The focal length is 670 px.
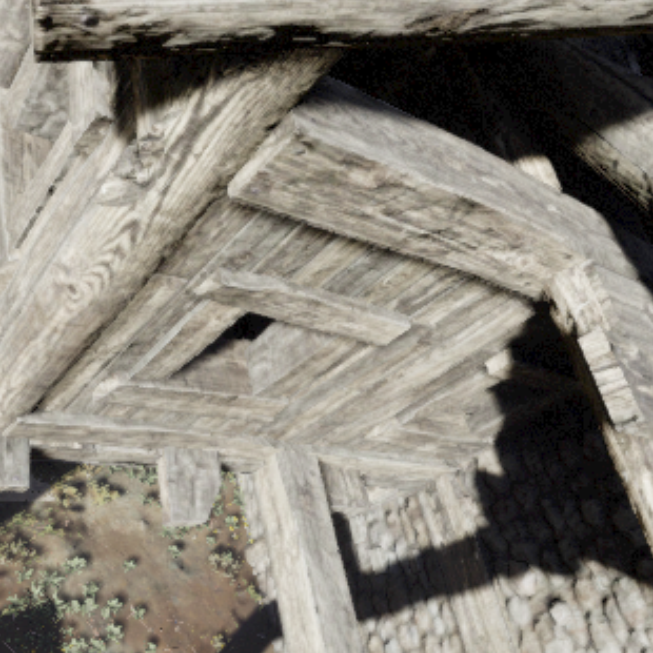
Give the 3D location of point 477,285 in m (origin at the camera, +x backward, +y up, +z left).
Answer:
(-4.11, 0.20, -0.82)

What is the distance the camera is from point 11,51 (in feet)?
14.4

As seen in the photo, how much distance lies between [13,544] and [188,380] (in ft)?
15.8

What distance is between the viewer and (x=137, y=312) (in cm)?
350

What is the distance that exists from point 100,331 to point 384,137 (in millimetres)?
1683

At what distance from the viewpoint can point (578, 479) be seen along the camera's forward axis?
241 inches

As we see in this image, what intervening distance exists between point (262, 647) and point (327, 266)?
661 centimetres

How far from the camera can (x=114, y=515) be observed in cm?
839

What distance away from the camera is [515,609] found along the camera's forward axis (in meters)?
6.25

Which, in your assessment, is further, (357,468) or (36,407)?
(357,468)

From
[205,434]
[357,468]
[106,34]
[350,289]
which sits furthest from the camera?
[357,468]

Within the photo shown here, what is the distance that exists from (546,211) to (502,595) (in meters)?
4.04

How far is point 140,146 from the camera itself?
8.83 feet

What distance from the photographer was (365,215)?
3.16 m

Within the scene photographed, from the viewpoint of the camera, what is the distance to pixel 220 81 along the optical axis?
2461 millimetres

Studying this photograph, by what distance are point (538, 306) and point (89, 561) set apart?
6.20 metres

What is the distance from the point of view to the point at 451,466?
6855mm

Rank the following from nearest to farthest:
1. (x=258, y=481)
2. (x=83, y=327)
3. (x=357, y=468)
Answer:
(x=83, y=327) → (x=258, y=481) → (x=357, y=468)

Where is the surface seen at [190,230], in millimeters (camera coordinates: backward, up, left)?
(-3045, 412, 620)

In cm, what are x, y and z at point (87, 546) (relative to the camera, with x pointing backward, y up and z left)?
(-794, -280, 305)

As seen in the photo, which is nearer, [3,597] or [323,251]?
[323,251]

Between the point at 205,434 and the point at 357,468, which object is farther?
the point at 357,468

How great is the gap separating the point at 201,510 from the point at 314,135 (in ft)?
10.4
